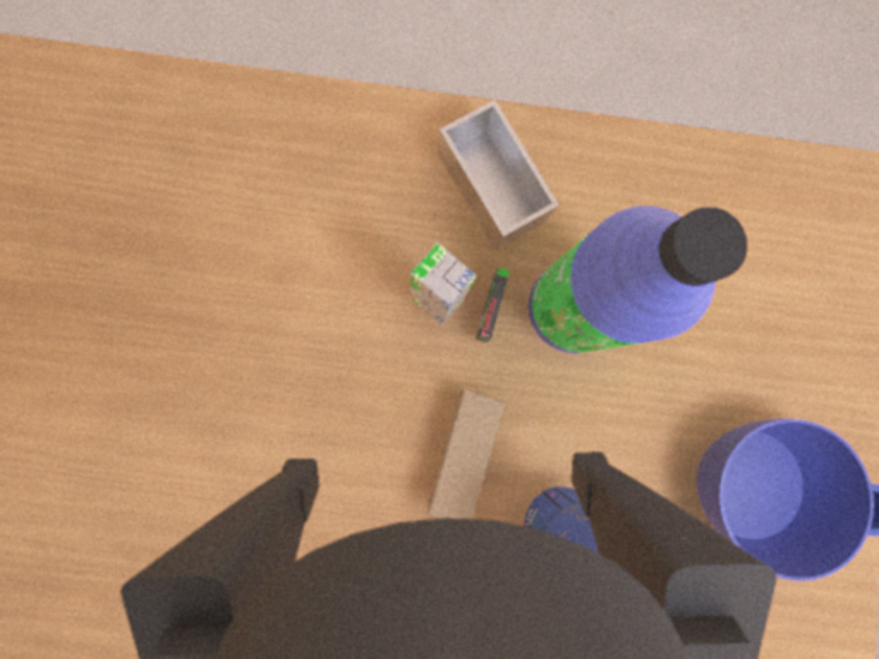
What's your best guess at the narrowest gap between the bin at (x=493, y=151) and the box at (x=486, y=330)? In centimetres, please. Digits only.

1.9

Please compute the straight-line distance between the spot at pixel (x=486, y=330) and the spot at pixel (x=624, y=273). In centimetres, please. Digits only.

12.9

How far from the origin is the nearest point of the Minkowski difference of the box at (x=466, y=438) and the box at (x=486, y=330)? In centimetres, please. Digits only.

3.8

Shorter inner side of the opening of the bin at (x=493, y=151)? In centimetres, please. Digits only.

3.8

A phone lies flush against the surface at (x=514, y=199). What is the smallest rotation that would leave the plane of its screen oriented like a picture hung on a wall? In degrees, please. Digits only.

89

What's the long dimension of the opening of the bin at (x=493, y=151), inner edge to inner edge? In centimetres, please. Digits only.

8.0

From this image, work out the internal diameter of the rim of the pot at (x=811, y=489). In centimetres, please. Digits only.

9.7

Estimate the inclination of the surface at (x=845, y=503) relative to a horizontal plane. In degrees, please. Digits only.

81

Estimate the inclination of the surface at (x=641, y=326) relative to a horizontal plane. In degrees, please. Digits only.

60

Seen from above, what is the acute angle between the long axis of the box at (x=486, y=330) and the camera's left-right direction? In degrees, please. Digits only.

74

